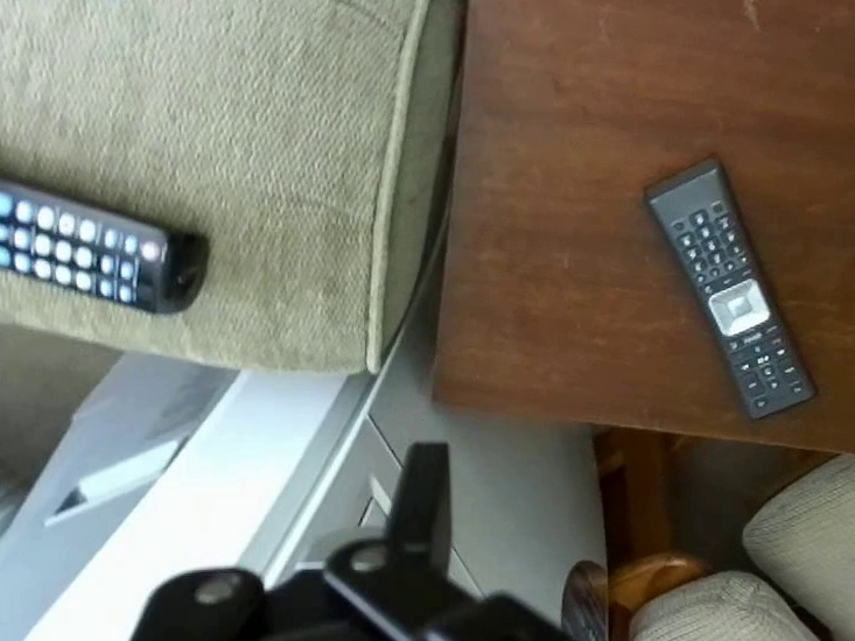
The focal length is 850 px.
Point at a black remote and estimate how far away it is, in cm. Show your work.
Location: (689, 202)
Opposite edges: (702, 306), (762, 277)
Span in pixels = √((762 - 702)² + (306 - 277)²) = 67 px
Real span ≈ 4.3 cm
Distance from the camera = focal length × real span / span in pixels = 850 × 4.3 / 67 = 54.6 cm
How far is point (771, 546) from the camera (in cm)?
103.9
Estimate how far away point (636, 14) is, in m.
0.507
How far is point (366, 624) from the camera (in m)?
0.105
